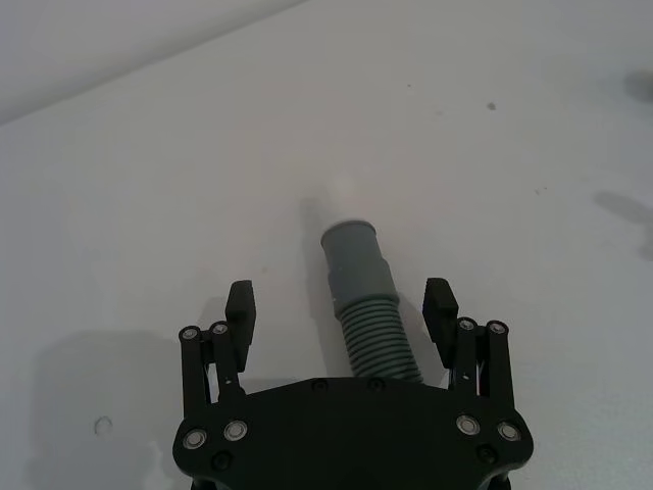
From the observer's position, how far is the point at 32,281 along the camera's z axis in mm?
229

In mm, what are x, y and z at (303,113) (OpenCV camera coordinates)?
(-15, -89, 270)

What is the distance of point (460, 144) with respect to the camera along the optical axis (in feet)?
0.781

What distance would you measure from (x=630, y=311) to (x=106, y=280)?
26.3 cm

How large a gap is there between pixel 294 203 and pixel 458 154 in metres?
0.100

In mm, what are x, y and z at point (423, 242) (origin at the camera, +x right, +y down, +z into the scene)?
(51, -2, 208)

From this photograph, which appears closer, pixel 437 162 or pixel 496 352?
pixel 496 352

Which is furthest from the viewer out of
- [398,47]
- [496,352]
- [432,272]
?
[398,47]

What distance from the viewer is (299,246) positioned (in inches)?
8.60

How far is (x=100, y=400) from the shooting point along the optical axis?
18.7 centimetres

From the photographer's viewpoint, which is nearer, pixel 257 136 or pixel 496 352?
pixel 496 352

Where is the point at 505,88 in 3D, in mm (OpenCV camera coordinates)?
(116, -102, 257)

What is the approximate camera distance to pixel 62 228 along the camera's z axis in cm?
24.8

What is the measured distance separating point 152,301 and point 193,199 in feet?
0.222

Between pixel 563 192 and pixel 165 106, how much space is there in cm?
27.0

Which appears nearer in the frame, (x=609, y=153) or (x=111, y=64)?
(x=609, y=153)

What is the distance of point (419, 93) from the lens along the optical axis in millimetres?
264

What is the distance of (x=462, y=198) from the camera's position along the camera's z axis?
21.9 centimetres

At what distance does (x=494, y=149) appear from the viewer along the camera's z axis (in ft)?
0.765

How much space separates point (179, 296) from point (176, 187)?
3.07 inches

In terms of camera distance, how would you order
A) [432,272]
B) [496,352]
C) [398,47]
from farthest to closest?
[398,47], [432,272], [496,352]

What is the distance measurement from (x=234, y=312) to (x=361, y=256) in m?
0.056

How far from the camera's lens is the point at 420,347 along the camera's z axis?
0.180 meters
